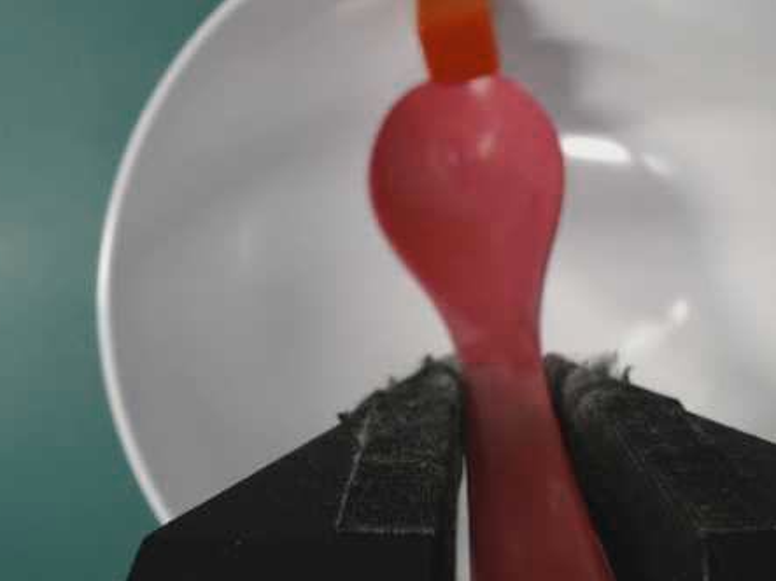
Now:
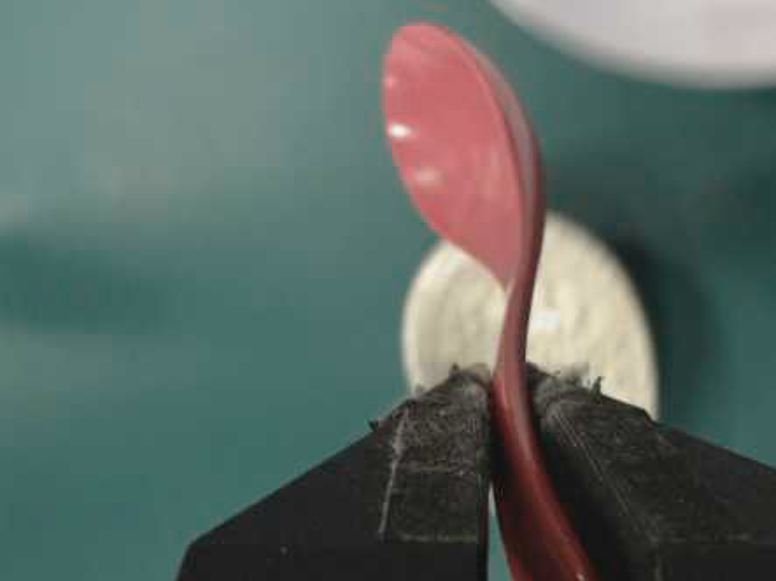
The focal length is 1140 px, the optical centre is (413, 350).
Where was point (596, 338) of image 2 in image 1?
out of view
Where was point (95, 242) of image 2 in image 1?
out of view
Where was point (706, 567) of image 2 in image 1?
on the gripper
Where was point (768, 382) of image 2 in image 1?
out of view
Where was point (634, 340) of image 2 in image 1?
out of view
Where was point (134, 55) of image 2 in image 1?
out of view
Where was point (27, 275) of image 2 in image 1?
out of view
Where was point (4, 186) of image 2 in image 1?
out of view
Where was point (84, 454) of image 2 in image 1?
out of view
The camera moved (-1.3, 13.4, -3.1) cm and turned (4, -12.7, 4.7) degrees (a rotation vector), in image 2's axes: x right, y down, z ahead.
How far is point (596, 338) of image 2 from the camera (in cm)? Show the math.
Same point in image 1: out of view, so can't triangulate
Depth ≈ 29.9 cm
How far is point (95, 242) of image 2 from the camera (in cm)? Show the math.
Same point in image 1: out of view, so can't triangulate
Depth ≈ 38.4 cm
